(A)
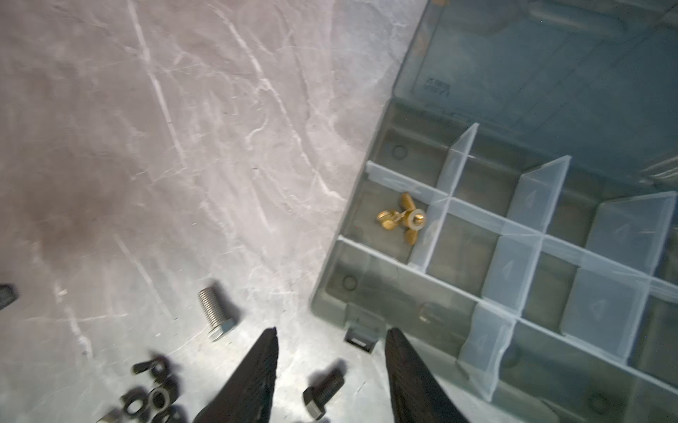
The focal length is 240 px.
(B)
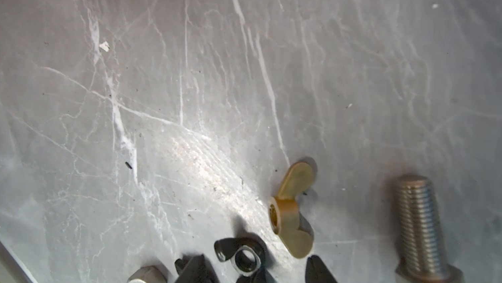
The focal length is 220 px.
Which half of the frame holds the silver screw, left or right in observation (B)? right
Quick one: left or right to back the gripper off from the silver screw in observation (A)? right
